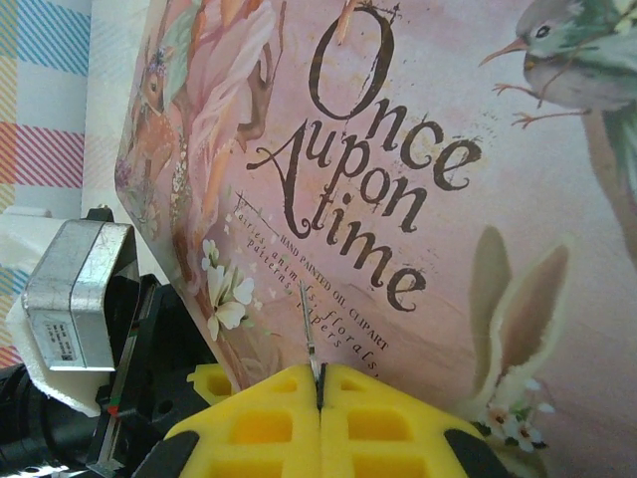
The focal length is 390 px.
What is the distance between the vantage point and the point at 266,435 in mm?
74

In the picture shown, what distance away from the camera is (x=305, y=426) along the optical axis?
66mm

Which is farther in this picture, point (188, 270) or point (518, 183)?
point (188, 270)

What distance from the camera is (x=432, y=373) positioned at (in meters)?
0.081

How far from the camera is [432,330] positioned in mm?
81

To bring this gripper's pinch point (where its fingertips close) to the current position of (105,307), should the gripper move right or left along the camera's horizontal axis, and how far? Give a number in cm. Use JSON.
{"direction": "left", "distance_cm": 6.9}

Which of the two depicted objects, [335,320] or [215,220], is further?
[215,220]

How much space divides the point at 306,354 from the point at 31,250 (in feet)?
0.320

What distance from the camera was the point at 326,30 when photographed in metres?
0.100

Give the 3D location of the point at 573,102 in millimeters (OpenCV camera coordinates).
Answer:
(42, -22, 62)

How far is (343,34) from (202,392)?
0.440 feet

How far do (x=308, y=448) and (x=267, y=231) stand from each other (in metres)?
0.071

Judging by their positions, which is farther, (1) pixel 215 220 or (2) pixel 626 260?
(1) pixel 215 220

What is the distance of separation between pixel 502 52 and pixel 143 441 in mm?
179

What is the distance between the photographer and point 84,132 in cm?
61.6

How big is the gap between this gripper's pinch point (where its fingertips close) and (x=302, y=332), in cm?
2.0

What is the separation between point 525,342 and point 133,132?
7.69 inches

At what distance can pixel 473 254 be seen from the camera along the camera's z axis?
0.074m

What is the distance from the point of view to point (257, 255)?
12.5cm

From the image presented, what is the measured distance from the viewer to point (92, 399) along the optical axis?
159mm

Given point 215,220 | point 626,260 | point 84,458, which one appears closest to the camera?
point 626,260

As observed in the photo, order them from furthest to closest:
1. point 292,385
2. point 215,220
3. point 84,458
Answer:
point 84,458 → point 215,220 → point 292,385

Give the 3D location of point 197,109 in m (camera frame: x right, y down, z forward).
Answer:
(-0.045, -0.051, 0.151)

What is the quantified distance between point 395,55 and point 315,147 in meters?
0.030

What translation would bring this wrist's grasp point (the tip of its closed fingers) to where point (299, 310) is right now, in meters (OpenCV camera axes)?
(-0.006, -0.015, 0.018)

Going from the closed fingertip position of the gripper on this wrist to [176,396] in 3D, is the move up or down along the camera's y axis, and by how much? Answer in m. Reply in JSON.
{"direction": "down", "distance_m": 0.027}

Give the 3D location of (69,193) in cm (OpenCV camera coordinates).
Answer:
(-39.3, -7.5, 62.2)
